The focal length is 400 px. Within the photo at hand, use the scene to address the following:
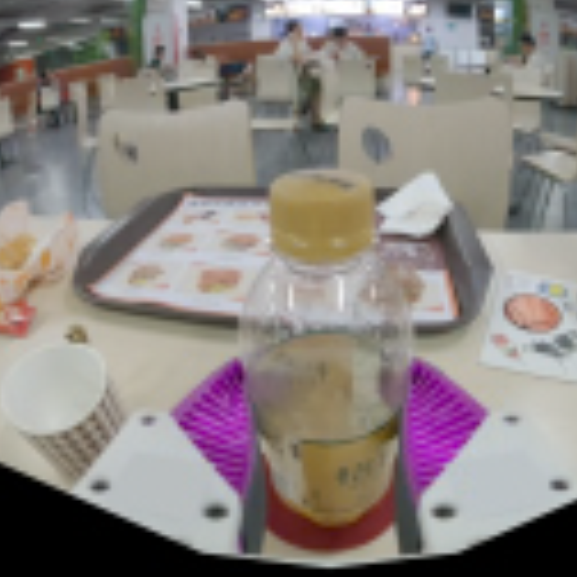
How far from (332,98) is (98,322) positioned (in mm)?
2833

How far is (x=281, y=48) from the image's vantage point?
12.452ft

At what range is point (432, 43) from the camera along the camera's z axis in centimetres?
608.8

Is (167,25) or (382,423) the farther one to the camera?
(167,25)

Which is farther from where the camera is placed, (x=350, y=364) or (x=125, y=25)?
(x=125, y=25)

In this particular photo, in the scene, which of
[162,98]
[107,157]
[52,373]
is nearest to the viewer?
[52,373]

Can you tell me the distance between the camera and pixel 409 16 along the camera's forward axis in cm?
600.4

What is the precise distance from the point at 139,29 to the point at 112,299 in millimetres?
7433

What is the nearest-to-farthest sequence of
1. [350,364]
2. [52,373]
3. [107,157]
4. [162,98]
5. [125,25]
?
1. [350,364]
2. [52,373]
3. [107,157]
4. [162,98]
5. [125,25]

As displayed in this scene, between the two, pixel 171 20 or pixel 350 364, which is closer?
pixel 350 364

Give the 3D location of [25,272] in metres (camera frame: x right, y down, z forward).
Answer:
(-0.288, 0.000, 0.366)

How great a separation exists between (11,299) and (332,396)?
1.351 ft

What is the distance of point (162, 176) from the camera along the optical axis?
75.0cm

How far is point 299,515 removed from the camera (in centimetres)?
18.9

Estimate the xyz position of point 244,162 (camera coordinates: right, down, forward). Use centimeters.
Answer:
(-8.5, -23.4, 72.6)

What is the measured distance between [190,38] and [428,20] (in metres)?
4.662

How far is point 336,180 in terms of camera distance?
0.345ft

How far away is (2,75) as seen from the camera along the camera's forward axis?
215.30 inches

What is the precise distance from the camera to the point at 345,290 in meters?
0.104

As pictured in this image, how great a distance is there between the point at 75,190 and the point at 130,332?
345.7 centimetres

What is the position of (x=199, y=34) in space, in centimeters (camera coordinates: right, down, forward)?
(-187.7, -475.7, 645.6)

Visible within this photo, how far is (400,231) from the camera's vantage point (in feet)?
1.429

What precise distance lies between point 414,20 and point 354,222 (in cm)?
808.1
